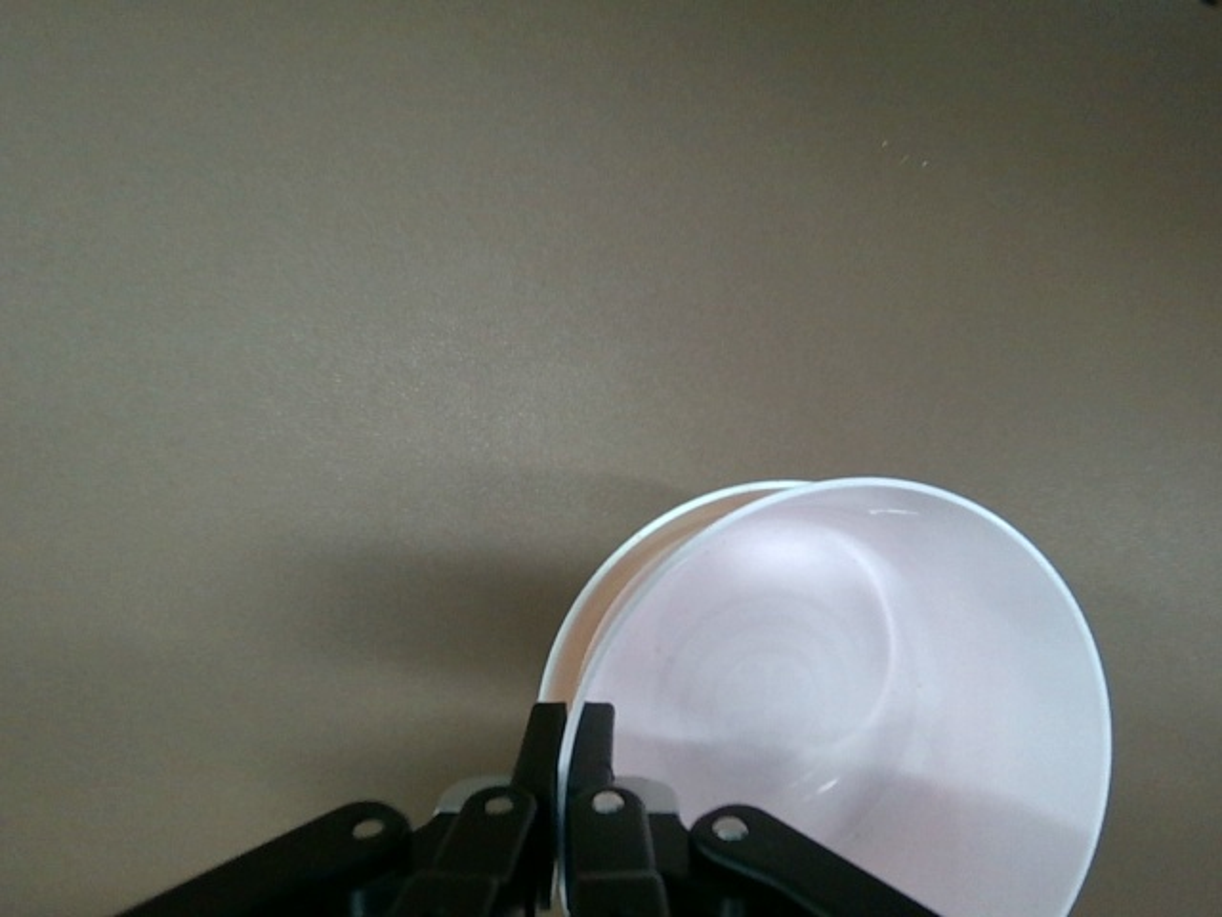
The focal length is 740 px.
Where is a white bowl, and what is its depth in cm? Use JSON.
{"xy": [854, 660], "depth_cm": 18.7}
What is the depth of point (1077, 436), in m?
0.23
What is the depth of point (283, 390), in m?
0.21
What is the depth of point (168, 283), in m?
0.20
